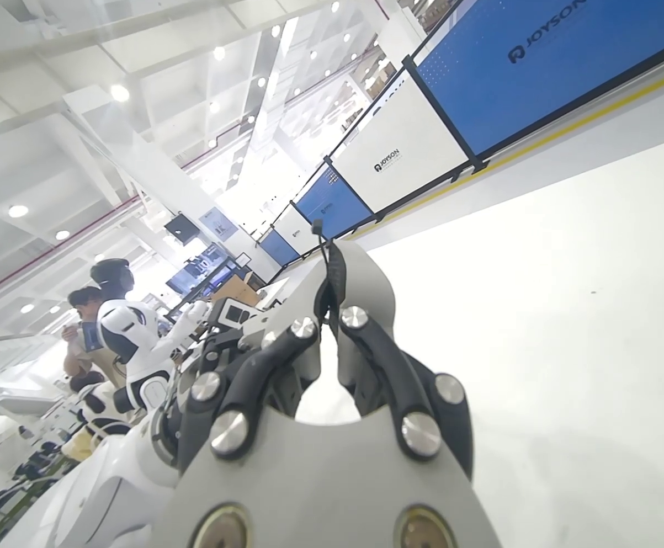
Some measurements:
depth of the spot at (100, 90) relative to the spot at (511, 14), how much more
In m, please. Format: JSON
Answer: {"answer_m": 2.01}
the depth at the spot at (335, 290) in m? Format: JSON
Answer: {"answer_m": 0.11}
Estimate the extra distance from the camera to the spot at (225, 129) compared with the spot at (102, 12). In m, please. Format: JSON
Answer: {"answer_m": 2.47}
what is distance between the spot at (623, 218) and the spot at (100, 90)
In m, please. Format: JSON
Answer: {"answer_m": 5.42}
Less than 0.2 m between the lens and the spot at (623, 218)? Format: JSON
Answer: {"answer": false}
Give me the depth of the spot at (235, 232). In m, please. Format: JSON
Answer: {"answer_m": 4.43}
